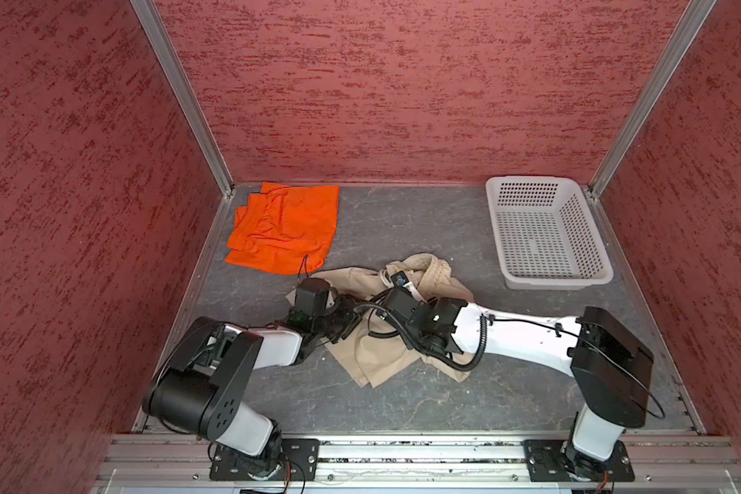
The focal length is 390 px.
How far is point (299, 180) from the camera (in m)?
1.27
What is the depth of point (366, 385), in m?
0.84
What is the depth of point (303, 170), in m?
1.23
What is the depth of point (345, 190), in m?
1.23
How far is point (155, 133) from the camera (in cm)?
91.1
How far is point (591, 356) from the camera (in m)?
0.45
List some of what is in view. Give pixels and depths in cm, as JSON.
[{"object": "aluminium mounting rail", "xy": [347, 461], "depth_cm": 76.5}]
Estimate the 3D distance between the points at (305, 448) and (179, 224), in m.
0.64
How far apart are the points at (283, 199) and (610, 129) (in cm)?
97.5
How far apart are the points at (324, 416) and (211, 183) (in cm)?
78.8
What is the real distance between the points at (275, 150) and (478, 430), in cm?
91.8
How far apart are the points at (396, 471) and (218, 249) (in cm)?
72.0
